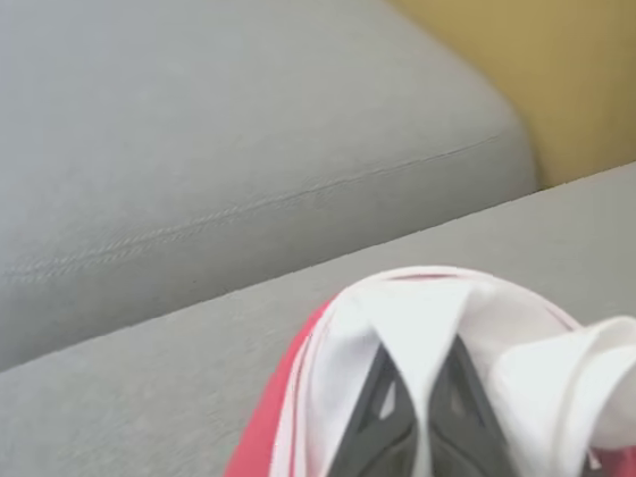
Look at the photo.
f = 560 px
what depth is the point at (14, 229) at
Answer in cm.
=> 46.5 cm
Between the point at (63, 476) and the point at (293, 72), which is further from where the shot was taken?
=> the point at (293, 72)
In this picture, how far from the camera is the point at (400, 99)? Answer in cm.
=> 56.6 cm
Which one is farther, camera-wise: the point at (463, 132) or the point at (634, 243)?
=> the point at (463, 132)
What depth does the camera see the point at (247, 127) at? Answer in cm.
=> 52.9 cm
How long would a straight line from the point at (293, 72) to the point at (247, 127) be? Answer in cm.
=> 10.2 cm
